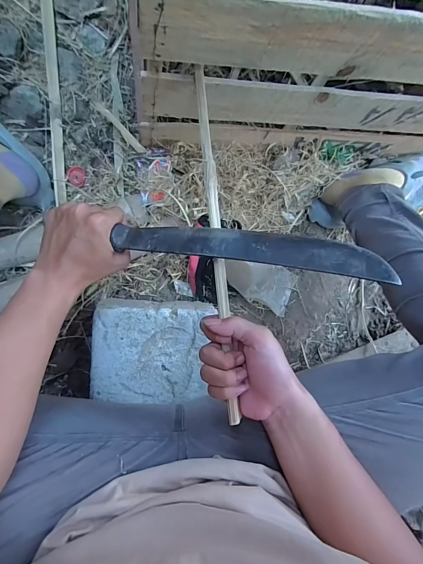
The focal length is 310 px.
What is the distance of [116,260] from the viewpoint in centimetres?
37.1

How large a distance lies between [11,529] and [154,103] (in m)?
0.514

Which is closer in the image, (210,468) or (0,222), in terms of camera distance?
(210,468)

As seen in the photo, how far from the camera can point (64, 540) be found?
0.284 metres

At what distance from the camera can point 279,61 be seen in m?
0.352

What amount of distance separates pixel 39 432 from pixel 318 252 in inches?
13.11

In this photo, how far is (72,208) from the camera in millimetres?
333

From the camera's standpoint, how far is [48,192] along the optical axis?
1.810 ft

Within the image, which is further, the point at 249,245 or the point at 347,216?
the point at 347,216

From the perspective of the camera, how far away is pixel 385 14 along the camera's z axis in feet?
0.979

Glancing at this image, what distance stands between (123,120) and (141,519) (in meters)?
0.604

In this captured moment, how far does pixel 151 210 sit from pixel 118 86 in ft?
0.798

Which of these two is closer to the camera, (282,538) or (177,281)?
(282,538)

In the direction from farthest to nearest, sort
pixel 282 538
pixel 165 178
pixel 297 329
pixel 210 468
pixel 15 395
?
pixel 297 329 → pixel 165 178 → pixel 210 468 → pixel 15 395 → pixel 282 538

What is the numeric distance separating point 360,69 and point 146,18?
25.9cm

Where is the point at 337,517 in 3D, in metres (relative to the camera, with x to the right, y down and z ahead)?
(0.120, 0.222, 0.293)

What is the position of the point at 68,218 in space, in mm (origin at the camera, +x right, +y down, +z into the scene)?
(-155, -68, 335)

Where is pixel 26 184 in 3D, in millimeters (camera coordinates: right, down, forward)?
(-302, -159, 505)

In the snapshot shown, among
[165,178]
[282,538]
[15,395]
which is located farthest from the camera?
[165,178]

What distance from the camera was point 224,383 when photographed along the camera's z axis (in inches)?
12.03

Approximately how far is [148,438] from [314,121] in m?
0.513

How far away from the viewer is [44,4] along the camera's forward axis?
528 millimetres

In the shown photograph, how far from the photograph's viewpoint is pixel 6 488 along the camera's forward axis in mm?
289
